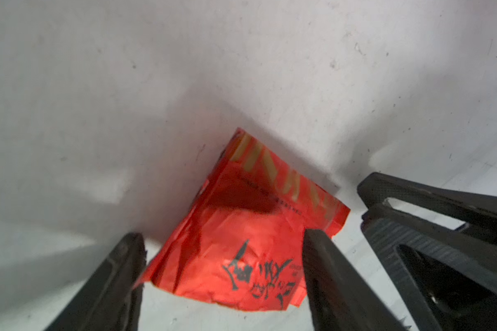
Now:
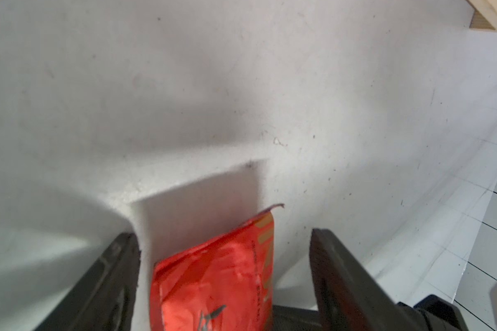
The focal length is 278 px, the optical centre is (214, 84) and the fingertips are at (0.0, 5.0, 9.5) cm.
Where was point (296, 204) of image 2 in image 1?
[363, 123]
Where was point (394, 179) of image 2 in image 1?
[448, 127]
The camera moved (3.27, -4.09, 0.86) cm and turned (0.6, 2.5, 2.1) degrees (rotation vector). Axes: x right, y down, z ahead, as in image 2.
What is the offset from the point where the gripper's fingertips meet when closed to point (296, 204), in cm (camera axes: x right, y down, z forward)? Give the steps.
Same point in image 1: (363, 123)
Lens distortion: small
Corrected for the turn = (363, 123) rotated by (-0.6, -2.5, -2.1) degrees = (349, 120)
Shift in y = 120 − 204 = -84 px
Pixels from centre = 120 − 84 = 36 px
Depth = (focal length × move down − pixels from centre × move ahead) ÷ shift = (278 × (-4.09) − 36 × 0.86) ÷ (-84) = (-1137.02 − 30.96) ÷ (-84) = -1167.98 ÷ (-84) = 13.9 cm
Right of the camera ≈ 4.1 cm
Down from the camera ≈ 5.6 cm
From the fingertips = (right, down, depth) − fingertips = (4.1, 5.6, 13.9) − (0.0, 5.0, 9.5) = (4.1, 0.6, 4.4) cm
Between the fingers? no
